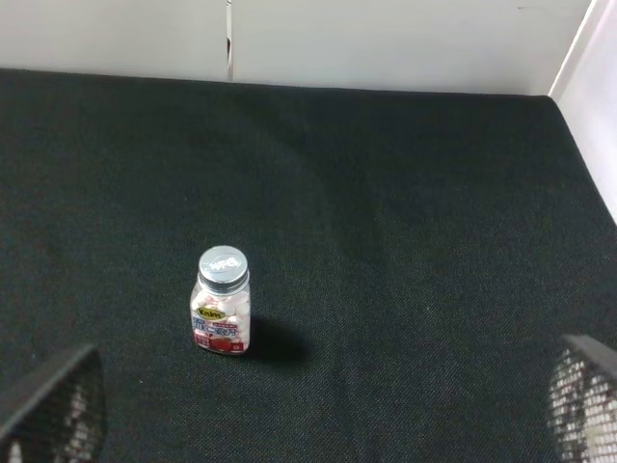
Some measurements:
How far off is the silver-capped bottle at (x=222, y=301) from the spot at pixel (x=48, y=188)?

23.1 centimetres.

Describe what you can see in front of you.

A small bottle with a silver cap and a colourful label stands on a black cloth-like surface, with pale panels behind it and blurry textured gripper fingers at the lower left and right edges.

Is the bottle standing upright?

Yes, it is.

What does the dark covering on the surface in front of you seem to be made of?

Woven fabric

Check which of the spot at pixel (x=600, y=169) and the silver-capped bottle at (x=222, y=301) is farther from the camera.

The spot at pixel (x=600, y=169).

